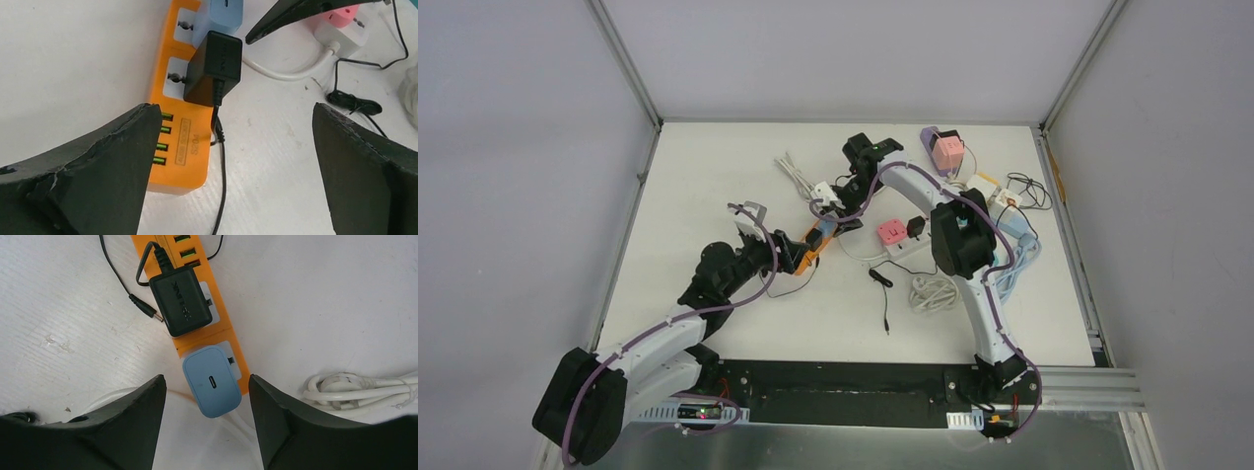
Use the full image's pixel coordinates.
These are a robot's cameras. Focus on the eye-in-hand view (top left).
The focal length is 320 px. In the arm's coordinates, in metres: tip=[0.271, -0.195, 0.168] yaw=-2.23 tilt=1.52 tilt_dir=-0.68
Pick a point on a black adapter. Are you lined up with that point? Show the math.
Black adapter: pixel (215, 68)
Spot straight below the gripper: (184, 173)
Offset right in the picture ≈ 0.001 m
Offset up in the picture ≈ 0.050 m
Picture right, in the arm's axes = (cos(yaw), sin(yaw)) = (cos(-2.23), sin(-2.23)) = (-0.612, -0.790)
Picture up, in the arm's axes = (-sin(yaw), cos(yaw)) = (0.790, -0.612)
Move = offset right * picture right + offset up * picture up = 0.001 * (-0.612, -0.790) + 0.050 * (0.790, -0.612) = (0.039, -0.031) m
Target = tip + move = (0.271, -0.195) + (0.039, -0.031) = (0.310, -0.226) m
Length of the move = sqrt(0.039^2 + (-0.031)^2) = 0.050 m
Lined up (within 0.02 m)? 0.050 >= 0.02, so no
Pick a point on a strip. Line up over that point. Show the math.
Strip: pixel (178, 146)
Spot straight below the gripper: (184, 173)
Offset right in the picture ≈ -0.006 m
Offset up in the picture ≈ 0.017 m
Picture right, in the arm's axes = (cos(yaw), sin(yaw)) = (cos(-2.23), sin(-2.23)) = (-0.612, -0.790)
Picture up, in the arm's axes = (-sin(yaw), cos(yaw)) = (0.790, -0.612)
Move = offset right * picture right + offset up * picture up = -0.006 * (-0.612, -0.790) + 0.017 * (0.790, -0.612) = (0.017, -0.006) m
Target = tip + move = (0.271, -0.195) + (0.017, -0.006) = (0.288, -0.201) m
Length of the move = sqrt(0.017^2 + (-0.006)^2) = 0.018 m
Lined up already (within 0.02 m)? 0.018 < 0.02, so yes
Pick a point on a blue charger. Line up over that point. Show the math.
Blue charger: pixel (221, 9)
Spot straight below the gripper: (184, 173)
Offset right in the picture ≈ 0.002 m
Offset up in the picture ≈ 0.104 m
Picture right, in the arm's axes = (cos(yaw), sin(yaw)) = (cos(-2.23), sin(-2.23)) = (-0.612, -0.790)
Picture up, in the arm's axes = (-sin(yaw), cos(yaw)) = (0.790, -0.612)
Move = offset right * picture right + offset up * picture up = 0.002 * (-0.612, -0.790) + 0.104 * (0.790, -0.612) = (0.081, -0.065) m
Target = tip + move = (0.271, -0.195) + (0.081, -0.065) = (0.352, -0.260) m
Length of the move = sqrt(0.081^2 + (-0.065)^2) = 0.104 m
Lined up already (within 0.02 m)? 0.104 >= 0.02, so no
